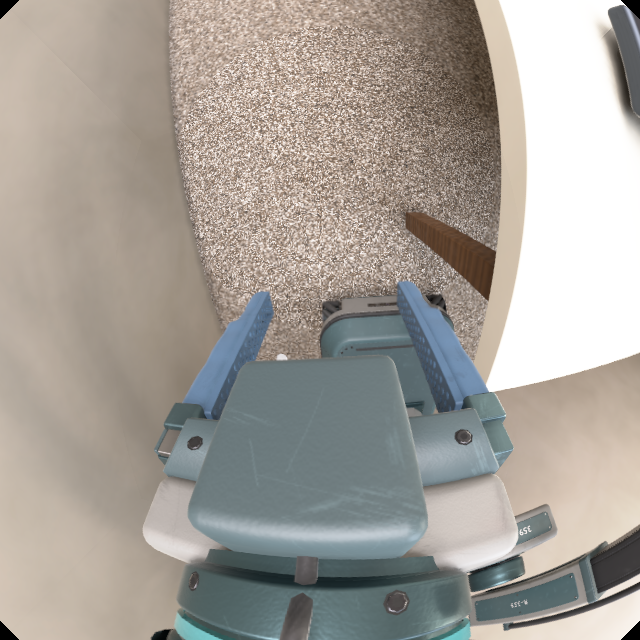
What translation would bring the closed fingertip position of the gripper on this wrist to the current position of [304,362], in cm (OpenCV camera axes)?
(-1.2, 2.2, -11.7)

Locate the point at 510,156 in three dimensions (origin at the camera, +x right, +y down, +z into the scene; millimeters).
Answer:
(155, -133, 146)

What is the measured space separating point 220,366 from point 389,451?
8.7 centimetres

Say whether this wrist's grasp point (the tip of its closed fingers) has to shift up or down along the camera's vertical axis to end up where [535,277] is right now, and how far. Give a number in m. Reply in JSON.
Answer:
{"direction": "up", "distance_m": 0.022}

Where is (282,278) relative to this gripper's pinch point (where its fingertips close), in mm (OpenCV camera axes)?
(-152, -144, 827)

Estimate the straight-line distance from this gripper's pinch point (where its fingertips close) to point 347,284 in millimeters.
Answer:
840

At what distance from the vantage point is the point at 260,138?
0.729 meters

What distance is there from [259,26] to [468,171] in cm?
92.0

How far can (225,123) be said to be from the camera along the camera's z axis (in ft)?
2.285

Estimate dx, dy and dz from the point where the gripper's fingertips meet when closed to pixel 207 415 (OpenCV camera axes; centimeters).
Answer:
(-4.8, 4.8, -8.5)

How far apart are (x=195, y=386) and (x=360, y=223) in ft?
2.886

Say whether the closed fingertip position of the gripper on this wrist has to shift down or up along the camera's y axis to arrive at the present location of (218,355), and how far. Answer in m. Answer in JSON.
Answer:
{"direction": "down", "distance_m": 0.030}

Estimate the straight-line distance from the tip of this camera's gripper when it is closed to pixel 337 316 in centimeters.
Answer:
70.3

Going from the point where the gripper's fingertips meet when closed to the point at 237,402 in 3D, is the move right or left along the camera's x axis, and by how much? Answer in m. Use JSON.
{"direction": "left", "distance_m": 0.023}

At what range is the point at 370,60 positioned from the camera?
56.1 cm

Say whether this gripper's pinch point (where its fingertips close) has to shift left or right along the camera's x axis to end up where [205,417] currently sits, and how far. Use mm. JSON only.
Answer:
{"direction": "left", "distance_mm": 49}

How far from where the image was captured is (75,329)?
38.9 cm

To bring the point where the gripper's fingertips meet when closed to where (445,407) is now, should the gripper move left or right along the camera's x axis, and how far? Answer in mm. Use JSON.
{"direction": "right", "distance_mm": 36}

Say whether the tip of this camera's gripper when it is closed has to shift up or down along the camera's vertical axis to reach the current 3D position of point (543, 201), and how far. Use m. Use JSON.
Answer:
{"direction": "up", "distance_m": 0.079}

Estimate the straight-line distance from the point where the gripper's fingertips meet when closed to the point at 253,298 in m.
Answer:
0.050
